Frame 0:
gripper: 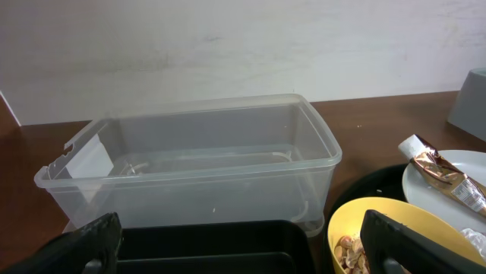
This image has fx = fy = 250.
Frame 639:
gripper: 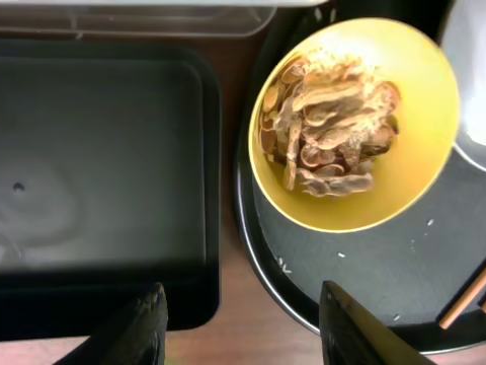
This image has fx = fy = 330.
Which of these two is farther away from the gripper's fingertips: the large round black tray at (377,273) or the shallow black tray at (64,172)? The large round black tray
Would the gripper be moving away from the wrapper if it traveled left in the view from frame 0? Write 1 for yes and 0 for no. 1
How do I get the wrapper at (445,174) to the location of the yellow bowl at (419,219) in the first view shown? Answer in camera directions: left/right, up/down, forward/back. Left by 6.5 centimetres, down by 3.7 centimetres, back by 4.8 centimetres
